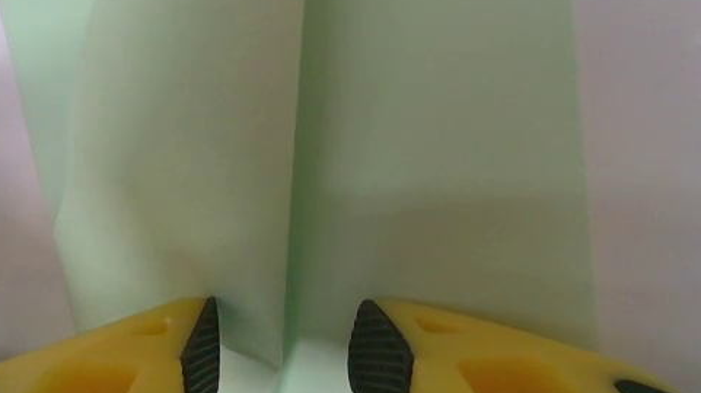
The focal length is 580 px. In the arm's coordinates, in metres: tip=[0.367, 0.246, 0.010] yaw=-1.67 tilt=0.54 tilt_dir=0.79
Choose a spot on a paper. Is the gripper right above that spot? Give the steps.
Paper: pixel (440, 187)
Going straight down, the gripper lands at: (302, 318)
Error right in the picture ≈ 0.022 m
Error up in the picture ≈ 0.024 m
Picture right, in the arm's axes = (cos(yaw), sin(yaw)) = (cos(-1.67), sin(-1.67)) = (-0.099, -0.995)
Picture up, in the arm's axes = (-sin(yaw), cos(yaw)) = (0.995, -0.099)
Move = error right · picture right + error up · picture up = 0.022 · (-0.099, -0.995) + 0.024 · (0.995, -0.099) = (0.022, -0.024) m
Target = tip + move = (0.367, 0.246) + (0.022, -0.024) = (0.389, 0.222) m
Distance to move = √(0.022² + (-0.024)²) = 0.033 m
Lined up (within 0.02 m)? 0.033 ≥ 0.02, so no
